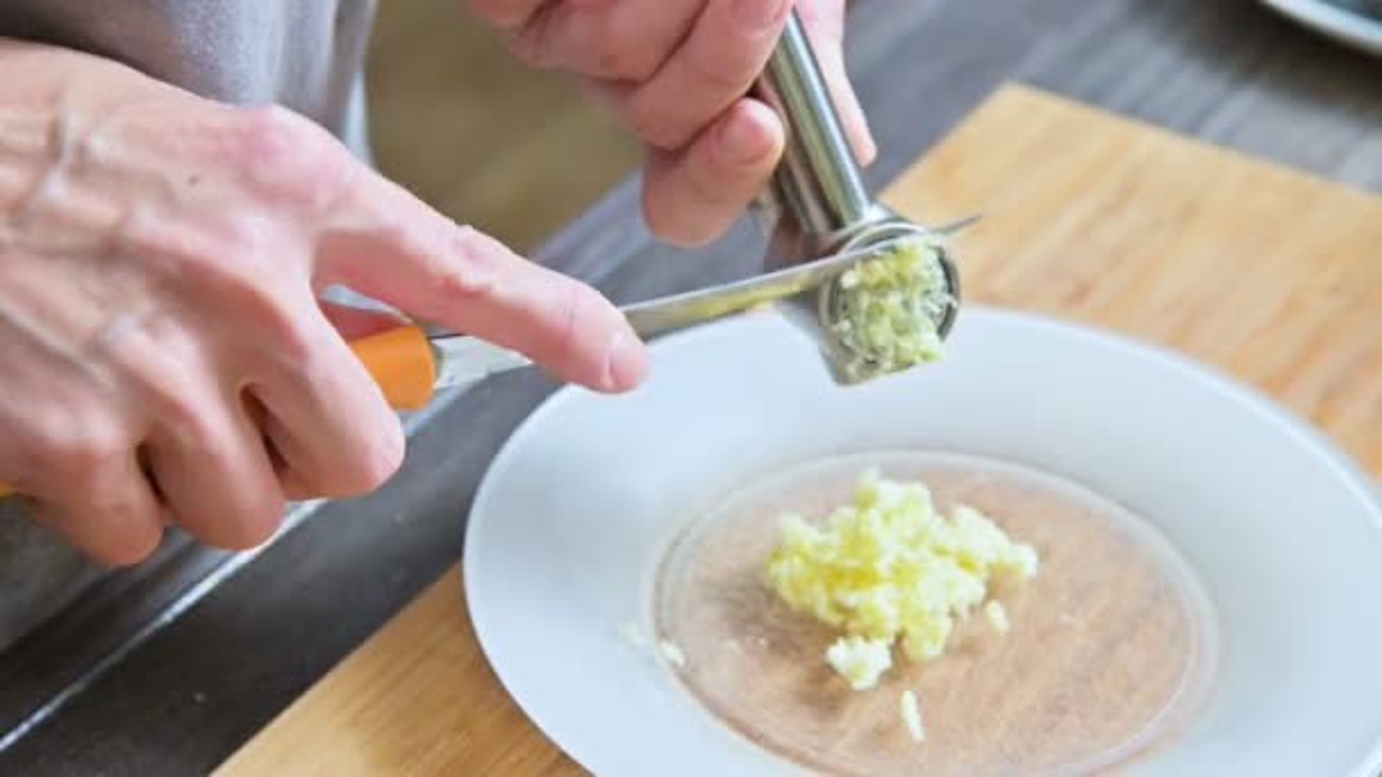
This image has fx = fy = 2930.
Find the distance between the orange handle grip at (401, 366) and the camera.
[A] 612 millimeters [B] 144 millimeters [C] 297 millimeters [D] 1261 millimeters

[A]

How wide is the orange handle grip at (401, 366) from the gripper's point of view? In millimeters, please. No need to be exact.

18 millimeters

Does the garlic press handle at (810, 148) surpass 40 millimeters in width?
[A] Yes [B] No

[B]

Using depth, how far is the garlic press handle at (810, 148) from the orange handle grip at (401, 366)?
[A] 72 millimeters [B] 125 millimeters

[B]

